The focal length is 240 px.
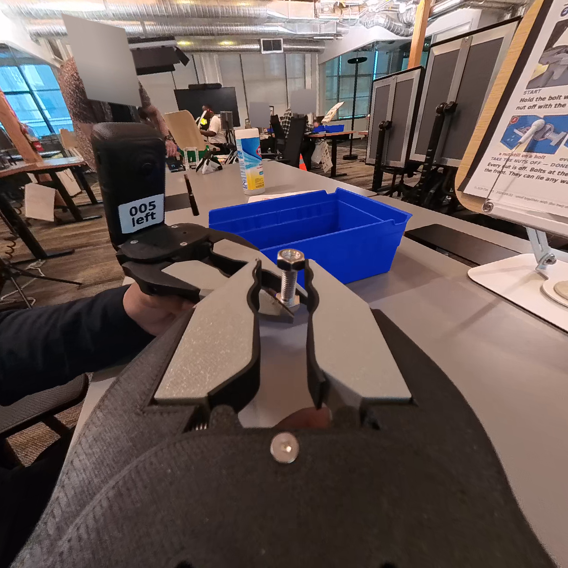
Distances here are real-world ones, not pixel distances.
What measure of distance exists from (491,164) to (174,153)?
1.78 meters

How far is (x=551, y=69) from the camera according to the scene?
0.25 metres

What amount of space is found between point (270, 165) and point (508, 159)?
1.35 m

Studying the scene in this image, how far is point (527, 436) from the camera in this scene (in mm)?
198

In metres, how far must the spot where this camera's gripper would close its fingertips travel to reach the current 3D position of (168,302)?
0.12

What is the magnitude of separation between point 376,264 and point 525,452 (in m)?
0.26

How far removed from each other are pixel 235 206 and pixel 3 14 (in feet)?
22.84

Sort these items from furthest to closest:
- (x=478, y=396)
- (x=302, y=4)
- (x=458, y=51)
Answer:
(x=302, y=4) → (x=458, y=51) → (x=478, y=396)

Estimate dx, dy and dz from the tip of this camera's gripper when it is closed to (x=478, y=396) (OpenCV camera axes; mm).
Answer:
(187, 122, 76)

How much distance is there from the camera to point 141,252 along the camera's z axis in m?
0.19

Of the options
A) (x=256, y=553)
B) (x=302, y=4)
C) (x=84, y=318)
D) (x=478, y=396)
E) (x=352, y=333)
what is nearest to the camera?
(x=256, y=553)

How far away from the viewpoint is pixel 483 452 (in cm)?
5.3

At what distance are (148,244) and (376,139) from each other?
116.7 centimetres

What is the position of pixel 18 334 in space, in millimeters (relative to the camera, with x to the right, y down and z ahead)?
(-301, 57, 270)

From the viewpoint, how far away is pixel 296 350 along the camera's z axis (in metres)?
0.29

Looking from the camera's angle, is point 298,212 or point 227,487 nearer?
point 227,487

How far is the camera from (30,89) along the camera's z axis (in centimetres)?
461.3

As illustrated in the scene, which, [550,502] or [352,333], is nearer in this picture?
[352,333]

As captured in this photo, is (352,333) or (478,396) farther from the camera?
(478,396)

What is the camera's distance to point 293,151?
2198mm

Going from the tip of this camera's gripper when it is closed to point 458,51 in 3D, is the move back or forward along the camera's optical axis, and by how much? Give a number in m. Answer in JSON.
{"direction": "forward", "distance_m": 0.498}

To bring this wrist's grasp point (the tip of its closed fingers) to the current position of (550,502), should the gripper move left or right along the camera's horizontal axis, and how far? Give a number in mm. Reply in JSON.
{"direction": "right", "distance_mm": 185}

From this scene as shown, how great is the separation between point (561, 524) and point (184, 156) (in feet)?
7.02

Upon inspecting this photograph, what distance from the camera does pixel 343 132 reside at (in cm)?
409.3

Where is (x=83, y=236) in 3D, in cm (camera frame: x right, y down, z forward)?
(-249.1, -59.3, 295.8)

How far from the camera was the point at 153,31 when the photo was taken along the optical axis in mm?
4707

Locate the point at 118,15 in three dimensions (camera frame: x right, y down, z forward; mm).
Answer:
(-2895, -4708, 4175)
